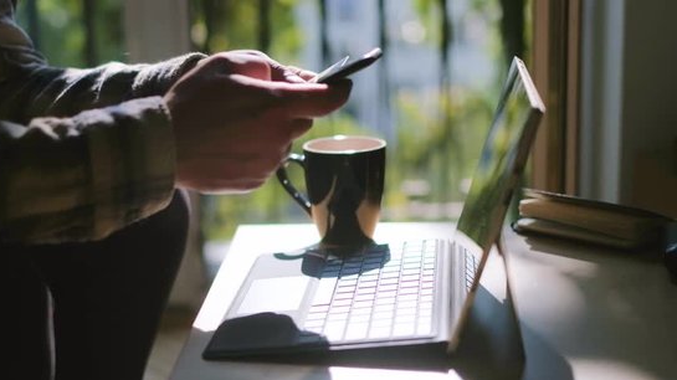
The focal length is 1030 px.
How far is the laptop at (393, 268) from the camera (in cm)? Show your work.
Edges: (204, 359), (542, 101)
Actual span ≈ 35.1 cm
Span in the image = √((542 - 204)² + (359 - 101)²) = 425 px
Depth = focal length · actual span / span in the image = 1030 · 35.1 / 425 = 85.1 cm
